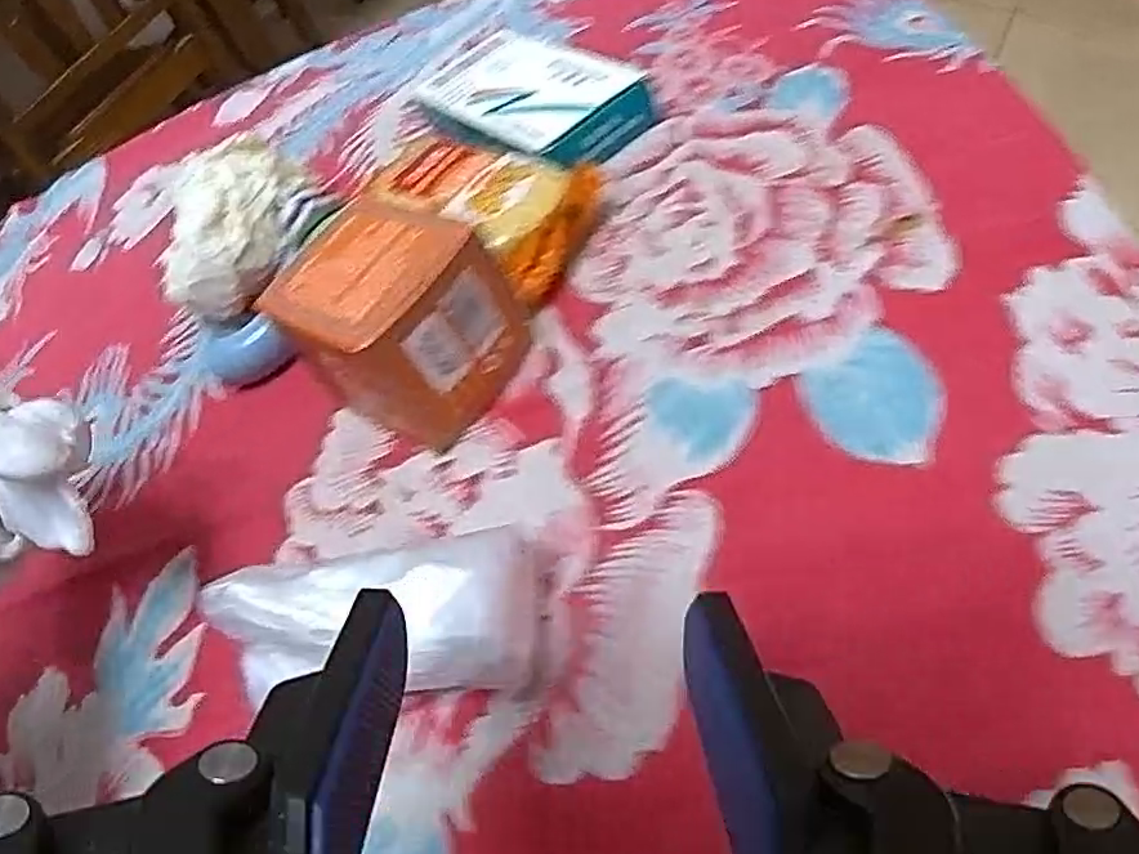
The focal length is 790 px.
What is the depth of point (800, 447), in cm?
17.4
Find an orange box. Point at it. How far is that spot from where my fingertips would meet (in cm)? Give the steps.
Where the fingertips would meet: at (556, 627), depth: about 12.9 cm
Orange box: at (396, 303), depth: about 17.9 cm
Ahead = object depth - fingertip depth = 17.9 - 12.9 = 5.0 cm
Right of the fingertips: about -3.6 cm
Down from the fingertips: about -6.1 cm
Total distance = sqrt(ahead^2 + right^2 + down^2) = sqrt(5.0^2 + (-3.6)^2 + (-6.1)^2) = 8.7 cm
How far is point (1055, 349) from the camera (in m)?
0.16
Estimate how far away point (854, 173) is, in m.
0.22
